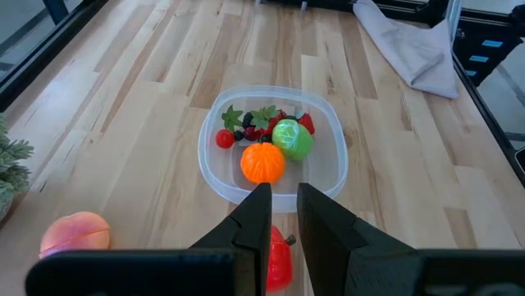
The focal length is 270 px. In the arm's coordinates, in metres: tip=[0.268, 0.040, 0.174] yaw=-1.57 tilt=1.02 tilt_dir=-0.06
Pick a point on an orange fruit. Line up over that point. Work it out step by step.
Orange fruit: pixel (262, 161)
Spot straight below the gripper: (256, 291)
Offset right in the picture: about 0.001 m
Offset up in the picture: about 0.127 m
Picture right, in the arm's axes = (cos(yaw), sin(yaw)) = (cos(-1.57), sin(-1.57)) = (0.001, -1.000)
Picture up, in the arm's axes = (-sin(yaw), cos(yaw)) = (1.000, 0.001)
Move = offset right * picture right + offset up * picture up = 0.001 * (0.001, -1.000) + 0.127 * (1.000, 0.001) = (0.127, -0.001) m
Goal = tip + move = (0.268, 0.040) + (0.127, -0.001) = (0.395, 0.039) m
Distance to move = sqrt(0.127^2 + (-0.001)^2) = 0.127 m
Already lined up (within 0.02 m)? 0.127 >= 0.02, so no
